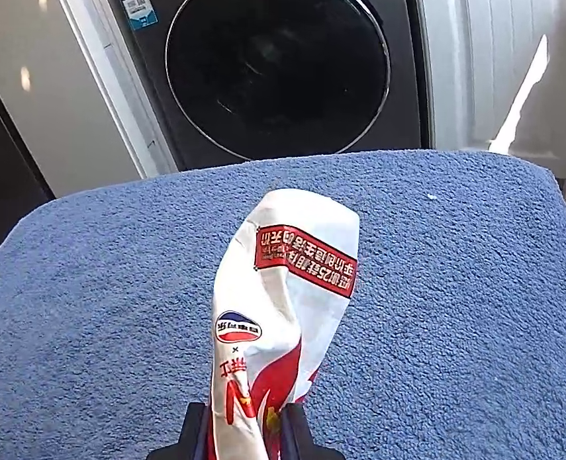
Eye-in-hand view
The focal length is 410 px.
Q1. Check the photo: how much farther is the spot at pixel 38,6 than the spot at pixel 496,437? Measure in inches. Tell me briefly.
A1. 21.3 in farther.

Q2. Find the real distance, not the image one, between the spot at pixel 34,58 and the spot at pixel 463,181. Measure in inches. Answer in a sentence.
A2. I get 37.0 in.

Q3. What distance is the spot at pixel 463,181 from the camera at? Measure in inches. Tell me briefly.
A3. Roughly 12.4 in from the viewpoint.

Q4. Where along the depth axis is the spot at pixel 275,53, counting from the camera? Measure in inches. Answer in a sentence.
A4. It's about 31.5 in away.

Q5. Measure the spot at pixel 496,437 to the spot at pixel 284,147, straight line. Measure in inches. Answer in a sentence.
A5. It's about 32.9 in.

Q6. Can you tell how far the spot at pixel 284,147 is from the camera? Measure in inches. Tell me briefly.
A6. Estimated at 36.8 in.

Q7. Guess how far the spot at pixel 34,58 is from the lens. Measure in inches. Tell me briefly.
A7. 30.8 in from the camera.

Q8. how far is the spot at pixel 275,53 from the spot at pixel 177,59 in real life
Measure in inches. Tell me briefly.
A8. Around 8.4 in.

